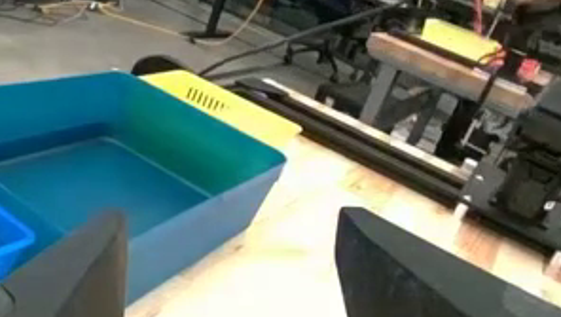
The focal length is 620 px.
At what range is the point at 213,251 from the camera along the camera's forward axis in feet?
1.539

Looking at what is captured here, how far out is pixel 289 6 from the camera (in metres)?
4.367

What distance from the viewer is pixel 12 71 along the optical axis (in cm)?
280.0

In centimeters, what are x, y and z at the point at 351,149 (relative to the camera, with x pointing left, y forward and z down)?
(-8.6, 80.4, -1.3)

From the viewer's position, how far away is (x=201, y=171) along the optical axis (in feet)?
1.790

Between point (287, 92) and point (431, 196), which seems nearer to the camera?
point (431, 196)

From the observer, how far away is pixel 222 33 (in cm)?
453.5

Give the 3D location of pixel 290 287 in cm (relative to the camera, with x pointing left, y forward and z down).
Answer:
(-0.6, 46.7, 9.5)

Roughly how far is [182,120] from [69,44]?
322.4 cm

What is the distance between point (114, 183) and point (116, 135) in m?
0.083

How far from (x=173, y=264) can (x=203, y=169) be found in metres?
0.155

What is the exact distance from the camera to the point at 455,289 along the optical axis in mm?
80

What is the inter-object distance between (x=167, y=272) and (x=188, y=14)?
4453 millimetres

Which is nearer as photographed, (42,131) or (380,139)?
(42,131)

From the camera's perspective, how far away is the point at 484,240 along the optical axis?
2.305 ft

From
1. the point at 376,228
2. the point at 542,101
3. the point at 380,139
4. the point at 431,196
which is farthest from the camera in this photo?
the point at 380,139

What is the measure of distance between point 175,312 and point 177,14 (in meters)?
4.470

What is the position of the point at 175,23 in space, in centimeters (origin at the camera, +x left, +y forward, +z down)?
(79.2, 451.4, -100.9)

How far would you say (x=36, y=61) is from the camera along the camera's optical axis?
9.938ft

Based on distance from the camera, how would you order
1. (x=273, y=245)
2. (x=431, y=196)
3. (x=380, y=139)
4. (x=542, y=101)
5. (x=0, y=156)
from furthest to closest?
(x=380, y=139)
(x=431, y=196)
(x=542, y=101)
(x=273, y=245)
(x=0, y=156)

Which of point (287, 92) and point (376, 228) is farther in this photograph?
point (287, 92)

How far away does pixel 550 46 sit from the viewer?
1.918 meters

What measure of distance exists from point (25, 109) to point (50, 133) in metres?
0.043
